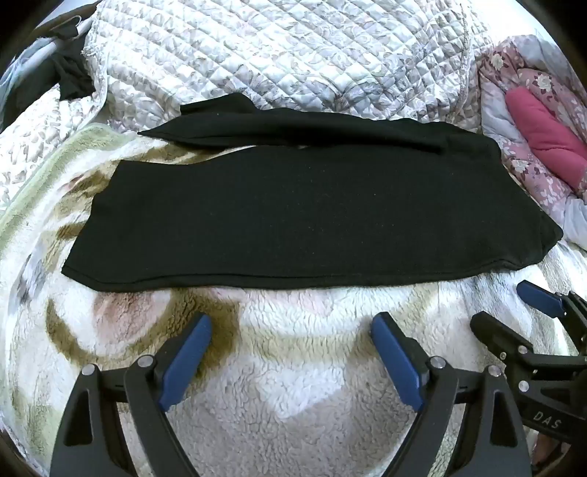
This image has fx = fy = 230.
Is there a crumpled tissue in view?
No
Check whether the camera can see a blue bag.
No
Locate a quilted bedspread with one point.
(279, 59)
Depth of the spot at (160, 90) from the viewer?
27.7 centimetres
